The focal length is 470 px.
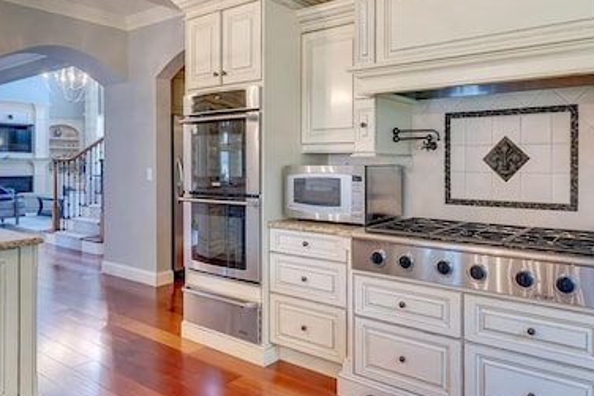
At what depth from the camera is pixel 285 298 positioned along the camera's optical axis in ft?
10.0

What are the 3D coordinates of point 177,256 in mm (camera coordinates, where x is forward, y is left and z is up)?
(5297, 1266, -619)

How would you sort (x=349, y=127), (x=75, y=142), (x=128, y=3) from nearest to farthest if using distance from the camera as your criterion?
(x=349, y=127)
(x=128, y=3)
(x=75, y=142)

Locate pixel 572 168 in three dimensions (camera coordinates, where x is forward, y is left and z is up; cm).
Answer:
(241, -148, 16)

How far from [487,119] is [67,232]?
6.65 m

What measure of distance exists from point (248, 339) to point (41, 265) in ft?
12.9

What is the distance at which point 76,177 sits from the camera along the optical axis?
8146 mm

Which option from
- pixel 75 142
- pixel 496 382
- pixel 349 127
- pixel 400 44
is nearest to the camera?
pixel 496 382

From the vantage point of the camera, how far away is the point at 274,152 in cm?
310

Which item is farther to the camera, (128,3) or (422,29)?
(128,3)

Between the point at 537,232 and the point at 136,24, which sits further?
the point at 136,24

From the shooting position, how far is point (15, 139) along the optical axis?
41.9 feet

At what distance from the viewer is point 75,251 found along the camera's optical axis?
6.98 m

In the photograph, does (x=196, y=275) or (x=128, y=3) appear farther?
(x=128, y=3)

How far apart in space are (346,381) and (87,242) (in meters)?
5.16

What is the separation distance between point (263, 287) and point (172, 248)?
2344 mm

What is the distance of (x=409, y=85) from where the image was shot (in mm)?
2475

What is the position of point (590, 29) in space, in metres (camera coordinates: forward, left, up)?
(1.90, -1.27, 0.73)

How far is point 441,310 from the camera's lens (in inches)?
88.2

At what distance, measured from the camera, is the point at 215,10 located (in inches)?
128

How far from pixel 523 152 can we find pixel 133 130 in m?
3.99

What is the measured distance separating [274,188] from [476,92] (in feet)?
4.56

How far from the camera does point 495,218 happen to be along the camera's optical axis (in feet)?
8.84
